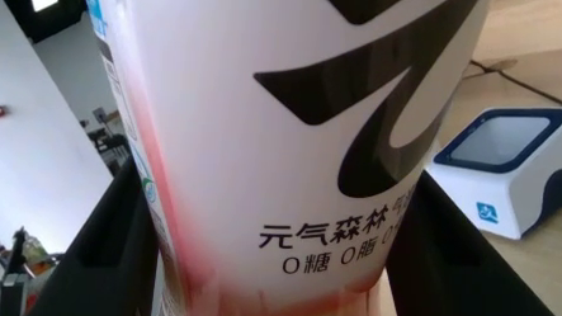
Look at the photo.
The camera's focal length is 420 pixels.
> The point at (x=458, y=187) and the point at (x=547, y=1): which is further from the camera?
Farther: the point at (x=547, y=1)
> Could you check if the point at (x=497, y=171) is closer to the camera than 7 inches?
no
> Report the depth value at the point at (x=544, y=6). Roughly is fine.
That's 27 inches.
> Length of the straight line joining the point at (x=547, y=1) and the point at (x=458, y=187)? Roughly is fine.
Straight line: 17 inches.
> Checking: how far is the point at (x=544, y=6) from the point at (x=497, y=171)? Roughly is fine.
That's roughly 18 inches.
